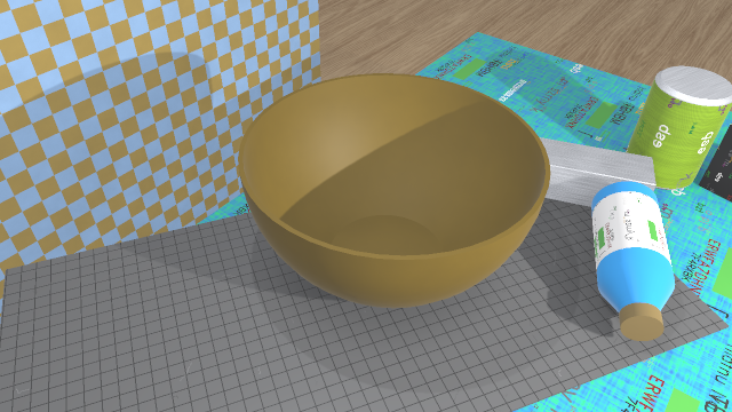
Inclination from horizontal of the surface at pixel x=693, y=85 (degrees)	0°
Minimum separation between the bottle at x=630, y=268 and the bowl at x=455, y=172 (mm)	77 millimetres
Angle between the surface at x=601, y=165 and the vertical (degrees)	90°
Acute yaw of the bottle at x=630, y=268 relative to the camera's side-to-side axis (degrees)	76°
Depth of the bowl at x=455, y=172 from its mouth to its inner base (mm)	118 millimetres
